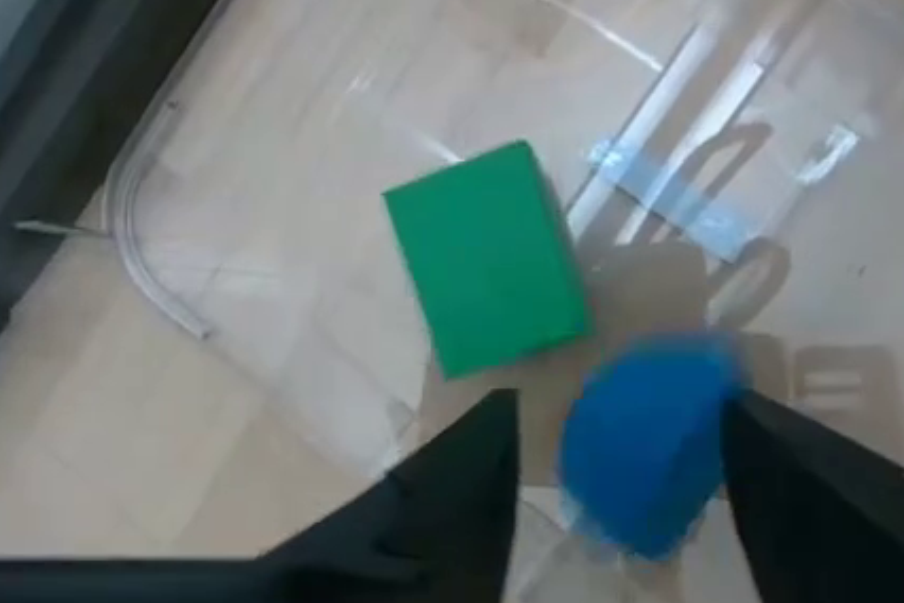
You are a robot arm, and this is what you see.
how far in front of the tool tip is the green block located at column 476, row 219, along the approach 1.1 in more.
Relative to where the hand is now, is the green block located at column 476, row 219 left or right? It's left for the green block located at column 476, row 219.
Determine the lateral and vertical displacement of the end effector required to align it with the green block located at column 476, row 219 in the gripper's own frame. It's 1.0 in left and 1.1 in up in the gripper's frame.
